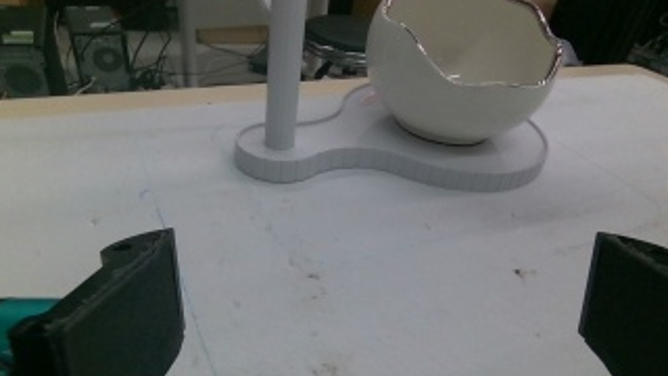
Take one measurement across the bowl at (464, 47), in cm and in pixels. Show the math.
Actual size ≈ 13.1 cm
Opposite edges: (368, 60), (560, 60)
Size in the image = 560 − 368 = 192 px
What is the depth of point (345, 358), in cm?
19.4
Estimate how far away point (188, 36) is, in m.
1.718
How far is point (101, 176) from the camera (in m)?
0.276
